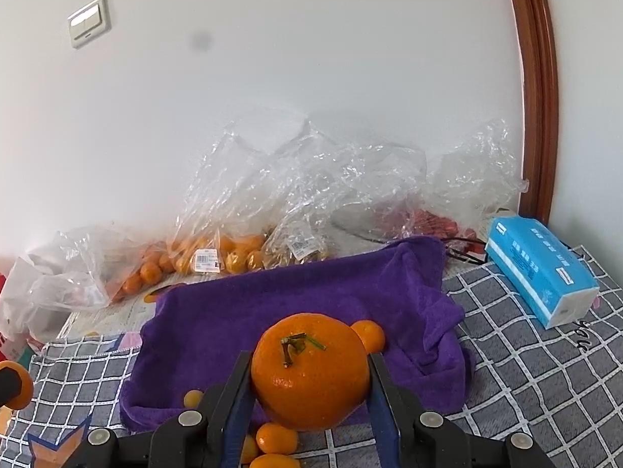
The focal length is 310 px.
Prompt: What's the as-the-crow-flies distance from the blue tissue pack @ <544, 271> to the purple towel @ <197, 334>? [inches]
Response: 16.6 inches

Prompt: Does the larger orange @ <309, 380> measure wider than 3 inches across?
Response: no

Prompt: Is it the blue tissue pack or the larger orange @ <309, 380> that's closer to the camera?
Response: the larger orange

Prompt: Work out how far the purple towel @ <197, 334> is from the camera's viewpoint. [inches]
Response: 14.8 inches

